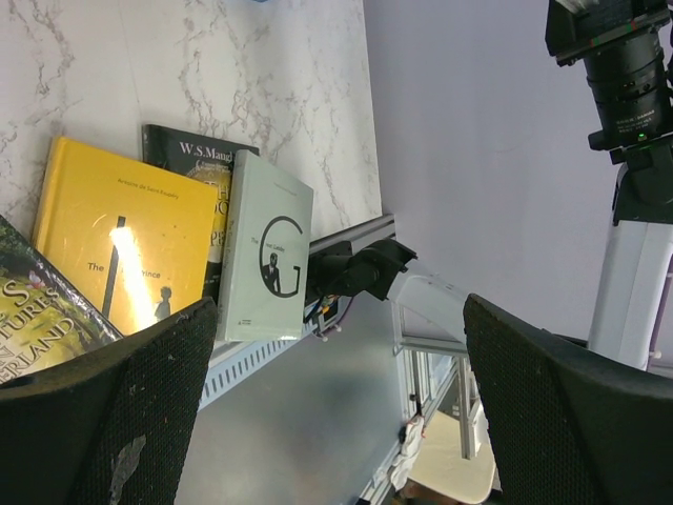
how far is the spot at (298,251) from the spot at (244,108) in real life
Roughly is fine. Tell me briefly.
My estimate is 196 millimeters.
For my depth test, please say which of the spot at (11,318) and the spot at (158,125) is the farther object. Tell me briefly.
The spot at (158,125) is the more distant one.
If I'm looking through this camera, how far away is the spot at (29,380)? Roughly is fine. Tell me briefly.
Estimated at 80 millimeters.
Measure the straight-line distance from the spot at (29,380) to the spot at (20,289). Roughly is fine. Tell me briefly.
Best guess: 269 millimeters.
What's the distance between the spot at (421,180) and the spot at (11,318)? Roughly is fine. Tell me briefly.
About 709 millimeters, straight-line.
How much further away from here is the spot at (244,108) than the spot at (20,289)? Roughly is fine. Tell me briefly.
The gap is 227 millimeters.
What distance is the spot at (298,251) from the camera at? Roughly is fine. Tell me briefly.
About 562 millimeters from the camera.
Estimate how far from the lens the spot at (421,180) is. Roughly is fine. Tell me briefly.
Somewhere near 843 millimeters.
